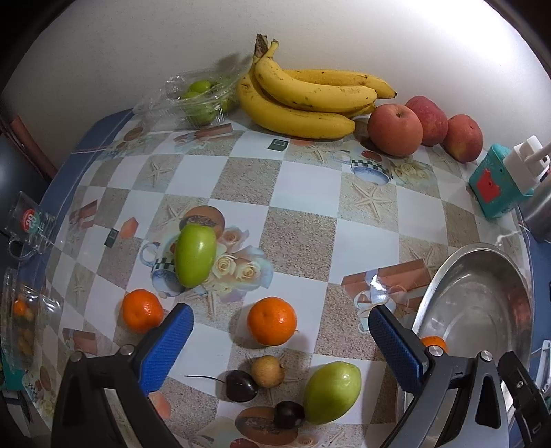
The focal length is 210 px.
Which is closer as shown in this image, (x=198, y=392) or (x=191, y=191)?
(x=198, y=392)

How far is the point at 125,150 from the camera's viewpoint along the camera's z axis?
0.276 m

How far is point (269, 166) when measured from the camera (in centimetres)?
22.6

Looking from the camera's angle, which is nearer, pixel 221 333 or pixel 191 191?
pixel 221 333

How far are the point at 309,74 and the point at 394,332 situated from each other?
30.1 cm

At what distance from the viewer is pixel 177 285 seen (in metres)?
0.183

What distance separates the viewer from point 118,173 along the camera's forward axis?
9.81 inches

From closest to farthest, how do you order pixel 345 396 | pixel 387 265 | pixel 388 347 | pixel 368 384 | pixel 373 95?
pixel 388 347, pixel 345 396, pixel 368 384, pixel 387 265, pixel 373 95

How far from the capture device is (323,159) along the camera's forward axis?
227 mm

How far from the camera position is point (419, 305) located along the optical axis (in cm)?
13.1

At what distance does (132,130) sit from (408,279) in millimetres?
514

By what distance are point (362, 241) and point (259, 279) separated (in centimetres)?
10.0

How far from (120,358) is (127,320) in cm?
11.2

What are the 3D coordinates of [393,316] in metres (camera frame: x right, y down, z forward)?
(0.057, 0.037, 0.091)

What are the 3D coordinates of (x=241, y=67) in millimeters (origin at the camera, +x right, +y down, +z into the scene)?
(-67, -313, 278)

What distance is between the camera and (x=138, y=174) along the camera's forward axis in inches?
9.56

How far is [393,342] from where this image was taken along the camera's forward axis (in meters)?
0.079
